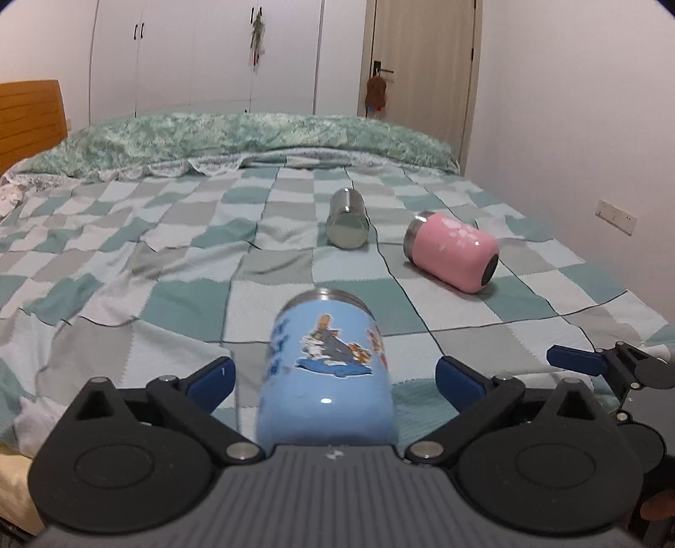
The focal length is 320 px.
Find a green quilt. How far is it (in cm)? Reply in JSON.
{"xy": [252, 135], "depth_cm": 92.4}
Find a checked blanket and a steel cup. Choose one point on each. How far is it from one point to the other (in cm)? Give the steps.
Checked blanket: pixel (168, 252), depth ≈ 40.7 cm
Steel cup: pixel (347, 217), depth ≈ 44.8 cm
Difference across the image ≈ 26.3 cm
Depth difference = 44.8 − 40.7 = 4.1 cm
Straight-line distance = √(difference across the image² + depth difference²) = √(26.3² + 4.1²) = 26.6 cm
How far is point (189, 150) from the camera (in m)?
0.89
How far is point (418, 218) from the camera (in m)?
0.41
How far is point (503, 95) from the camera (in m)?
1.70
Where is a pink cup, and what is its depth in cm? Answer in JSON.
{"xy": [451, 257], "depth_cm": 36.5}
